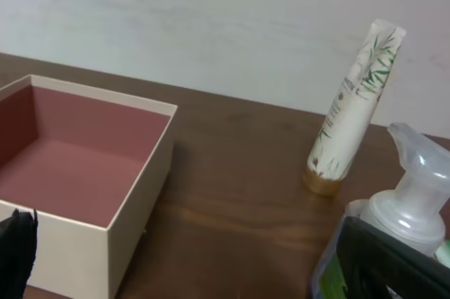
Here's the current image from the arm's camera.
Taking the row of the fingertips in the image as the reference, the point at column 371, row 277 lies below it.
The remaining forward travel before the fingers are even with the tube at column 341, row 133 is 232 mm.
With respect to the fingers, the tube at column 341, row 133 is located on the right.
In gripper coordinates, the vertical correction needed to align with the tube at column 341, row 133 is 74 mm down.
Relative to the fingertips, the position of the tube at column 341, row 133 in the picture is higher.
